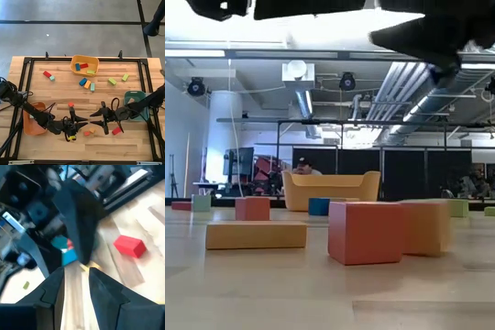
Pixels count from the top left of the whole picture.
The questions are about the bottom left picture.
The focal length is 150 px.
the red cube at (130, 247) length: 70 millimetres
the red cube at (130, 247) width, estimated: 40 millimetres
sensor-to-red cube at (130, 247) distance: 306 millimetres
